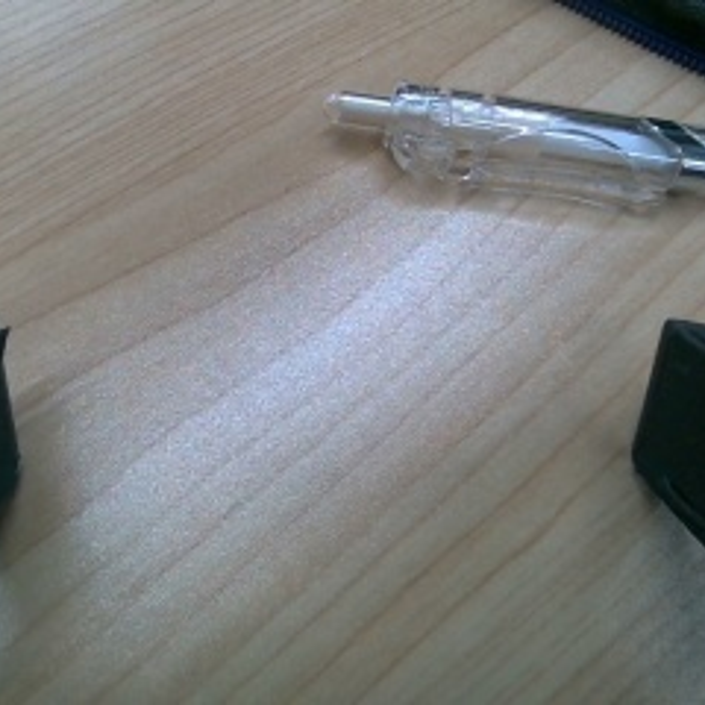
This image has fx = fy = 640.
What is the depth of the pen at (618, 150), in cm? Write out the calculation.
Actual size ≈ 1.5 cm
Endpoints: (611, 204), (623, 117)
Size in pixels = √((623 - 611)² + (204 - 117)²) = 88 px
Distance = focal length × actual size / size in pixels = 640 × 1.5 / 88 = 10.9 cm
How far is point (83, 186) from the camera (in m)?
0.12
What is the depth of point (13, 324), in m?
0.10
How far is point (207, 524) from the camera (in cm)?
9.4
